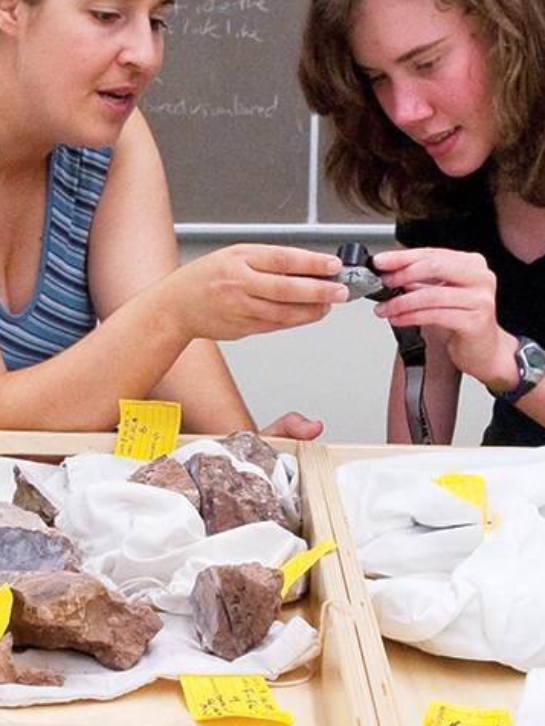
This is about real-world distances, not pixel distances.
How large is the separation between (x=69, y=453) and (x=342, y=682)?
0.58 metres

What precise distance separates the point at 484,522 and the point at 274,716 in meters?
0.34

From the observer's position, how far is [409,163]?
5.44 feet

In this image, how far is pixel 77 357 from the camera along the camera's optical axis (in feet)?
4.20

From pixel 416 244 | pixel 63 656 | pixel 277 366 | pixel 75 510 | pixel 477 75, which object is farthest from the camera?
pixel 277 366

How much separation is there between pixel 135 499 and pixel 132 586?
91 millimetres

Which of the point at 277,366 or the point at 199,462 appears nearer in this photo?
the point at 199,462

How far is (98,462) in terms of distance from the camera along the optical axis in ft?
3.81

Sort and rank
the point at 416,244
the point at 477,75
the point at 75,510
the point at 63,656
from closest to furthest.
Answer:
the point at 63,656 → the point at 75,510 → the point at 477,75 → the point at 416,244

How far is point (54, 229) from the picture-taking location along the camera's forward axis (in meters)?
1.61

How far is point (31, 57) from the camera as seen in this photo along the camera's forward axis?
1433 millimetres

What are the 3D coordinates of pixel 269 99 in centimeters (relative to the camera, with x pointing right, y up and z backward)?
(-1, 59, -250)

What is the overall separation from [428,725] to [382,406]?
1.90 meters

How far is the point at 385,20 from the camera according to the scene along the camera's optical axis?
4.60ft

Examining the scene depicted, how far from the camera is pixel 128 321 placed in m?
1.28

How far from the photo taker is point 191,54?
2.48 meters

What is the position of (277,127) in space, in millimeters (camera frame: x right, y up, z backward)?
(10, 530, -2513)

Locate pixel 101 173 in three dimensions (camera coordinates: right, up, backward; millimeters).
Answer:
(-257, 285, -1670)

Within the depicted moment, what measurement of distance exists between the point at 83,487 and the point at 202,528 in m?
0.13

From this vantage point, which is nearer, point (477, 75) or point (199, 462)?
point (199, 462)

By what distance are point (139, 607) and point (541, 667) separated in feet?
1.04

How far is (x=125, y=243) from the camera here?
164 cm
